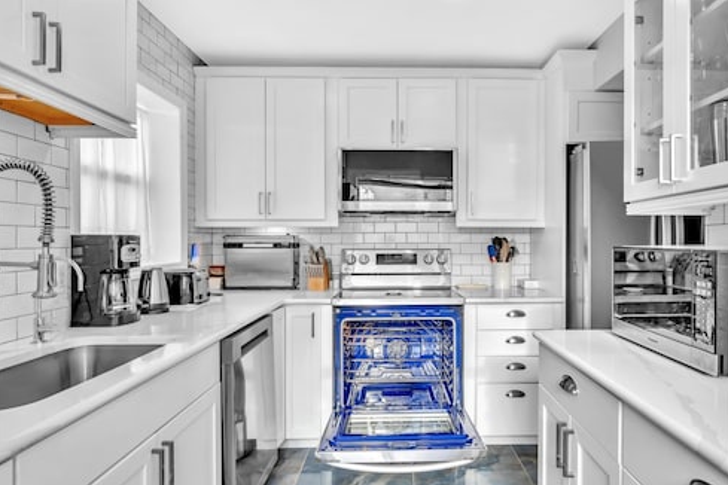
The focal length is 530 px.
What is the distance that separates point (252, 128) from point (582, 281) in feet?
7.45

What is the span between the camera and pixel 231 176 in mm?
3505

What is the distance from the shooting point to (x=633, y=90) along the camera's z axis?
1.85m

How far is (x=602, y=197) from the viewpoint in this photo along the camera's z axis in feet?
9.59

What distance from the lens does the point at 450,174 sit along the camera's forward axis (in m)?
3.41

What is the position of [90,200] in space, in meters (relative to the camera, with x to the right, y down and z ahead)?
(-1.25, -0.19, 2.53)

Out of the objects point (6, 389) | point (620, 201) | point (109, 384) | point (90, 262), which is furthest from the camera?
point (620, 201)

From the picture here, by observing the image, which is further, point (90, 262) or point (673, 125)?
point (90, 262)

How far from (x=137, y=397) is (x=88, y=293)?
94 centimetres

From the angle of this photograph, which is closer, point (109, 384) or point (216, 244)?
point (109, 384)

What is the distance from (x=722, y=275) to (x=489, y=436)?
219cm

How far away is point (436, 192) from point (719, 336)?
2278 mm

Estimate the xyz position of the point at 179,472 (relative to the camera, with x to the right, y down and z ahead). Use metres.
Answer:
(-0.58, 0.72, 1.68)

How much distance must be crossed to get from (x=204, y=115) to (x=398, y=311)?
70.1 inches

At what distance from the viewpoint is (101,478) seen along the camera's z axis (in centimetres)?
124

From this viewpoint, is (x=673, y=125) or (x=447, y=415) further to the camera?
(x=447, y=415)

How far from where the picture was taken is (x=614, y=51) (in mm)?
2861

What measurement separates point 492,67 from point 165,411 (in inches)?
114

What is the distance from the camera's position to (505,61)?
11.2 ft

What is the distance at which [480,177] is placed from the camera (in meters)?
3.44

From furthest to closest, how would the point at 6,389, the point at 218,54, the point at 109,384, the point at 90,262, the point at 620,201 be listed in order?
the point at 218,54
the point at 620,201
the point at 90,262
the point at 6,389
the point at 109,384

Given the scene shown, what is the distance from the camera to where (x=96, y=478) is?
1216 mm

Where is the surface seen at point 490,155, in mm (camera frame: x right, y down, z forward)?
(838, -573, 3441)
